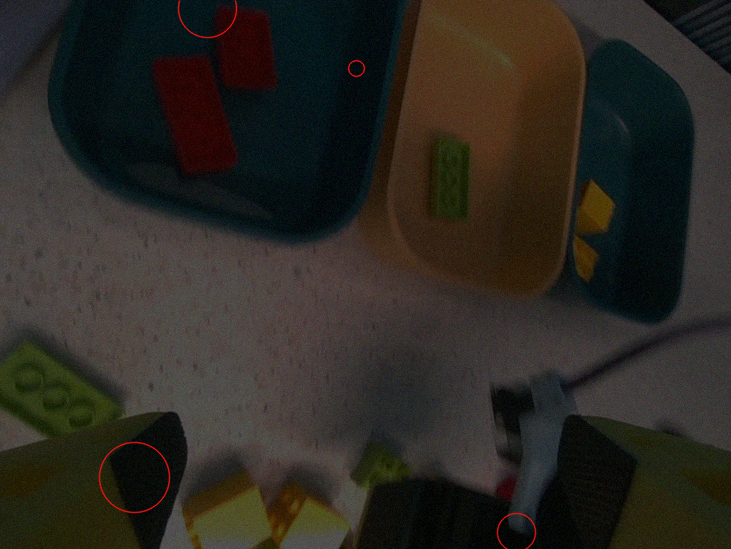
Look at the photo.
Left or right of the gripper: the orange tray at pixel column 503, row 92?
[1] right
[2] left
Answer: 1
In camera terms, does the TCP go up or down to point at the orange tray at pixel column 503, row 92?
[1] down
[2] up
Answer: 2
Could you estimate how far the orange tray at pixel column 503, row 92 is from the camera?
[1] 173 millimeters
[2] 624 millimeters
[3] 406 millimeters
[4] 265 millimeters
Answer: 3
